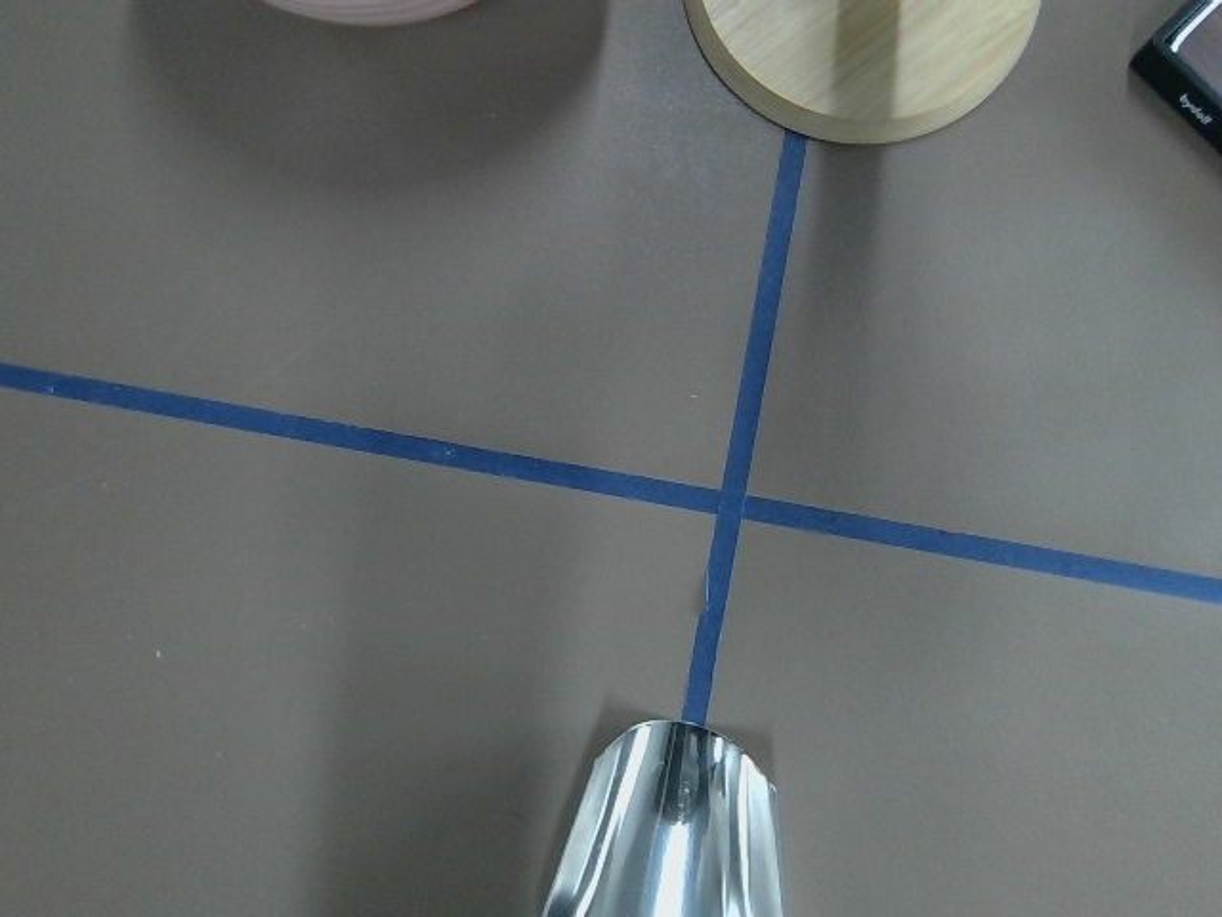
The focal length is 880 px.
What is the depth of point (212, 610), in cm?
36.4
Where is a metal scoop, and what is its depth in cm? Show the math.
Pixel: (673, 839)
Opposite edges: (577, 818), (776, 818)
Apparent size = 776 − 577 = 199 px
Physical size ≈ 7.7 cm
Depth = focal length × physical size / apparent size = 880 × 7.7 / 199 = 34.1 cm
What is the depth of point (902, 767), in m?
0.356
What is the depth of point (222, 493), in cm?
36.7
